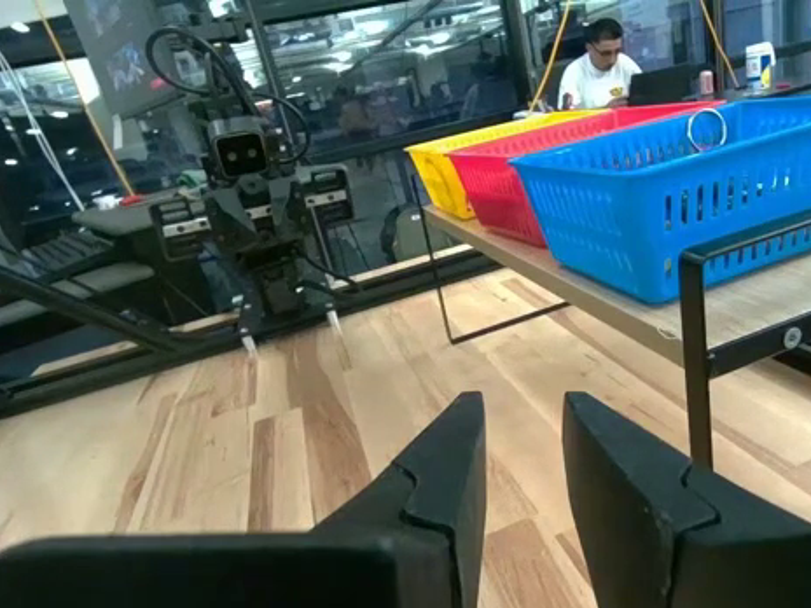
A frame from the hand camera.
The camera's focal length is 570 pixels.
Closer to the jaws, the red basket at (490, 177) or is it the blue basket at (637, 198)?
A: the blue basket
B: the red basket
A
